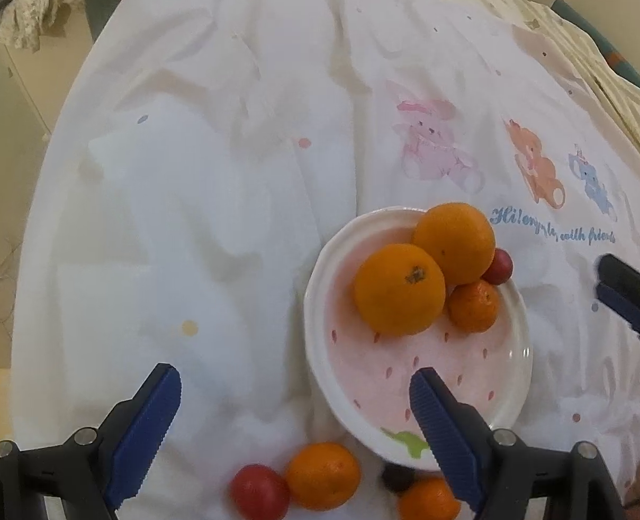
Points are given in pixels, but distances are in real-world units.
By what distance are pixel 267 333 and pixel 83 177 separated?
188 mm

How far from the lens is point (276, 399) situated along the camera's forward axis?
0.182 metres

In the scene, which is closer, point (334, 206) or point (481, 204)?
point (334, 206)

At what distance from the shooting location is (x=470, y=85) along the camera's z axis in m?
0.381

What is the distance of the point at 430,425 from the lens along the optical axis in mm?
91

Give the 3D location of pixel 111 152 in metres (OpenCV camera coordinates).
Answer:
(-0.161, -0.088, 0.208)

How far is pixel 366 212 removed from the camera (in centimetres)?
25.6

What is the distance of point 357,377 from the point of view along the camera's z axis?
207 millimetres

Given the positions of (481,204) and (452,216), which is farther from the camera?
(481,204)

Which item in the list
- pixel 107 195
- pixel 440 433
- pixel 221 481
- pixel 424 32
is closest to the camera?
pixel 440 433

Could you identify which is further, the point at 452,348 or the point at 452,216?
the point at 452,348

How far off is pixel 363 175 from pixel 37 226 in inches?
10.98

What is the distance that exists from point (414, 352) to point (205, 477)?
0.167 m

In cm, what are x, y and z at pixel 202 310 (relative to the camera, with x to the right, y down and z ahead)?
(-7.1, 3.0, 18.6)

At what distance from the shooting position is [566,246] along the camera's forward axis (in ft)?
1.027

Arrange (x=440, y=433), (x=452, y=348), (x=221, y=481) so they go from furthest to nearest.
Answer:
(x=452, y=348), (x=221, y=481), (x=440, y=433)

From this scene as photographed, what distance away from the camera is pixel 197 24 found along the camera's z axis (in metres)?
0.265

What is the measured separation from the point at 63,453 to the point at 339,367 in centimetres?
17.0

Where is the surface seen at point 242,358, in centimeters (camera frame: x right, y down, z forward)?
(-4.6, 5.9, 18.4)

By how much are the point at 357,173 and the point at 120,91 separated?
8.83 inches

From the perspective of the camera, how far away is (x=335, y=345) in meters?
0.208

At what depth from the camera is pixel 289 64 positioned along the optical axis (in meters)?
0.304

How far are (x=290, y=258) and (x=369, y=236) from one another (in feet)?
0.202
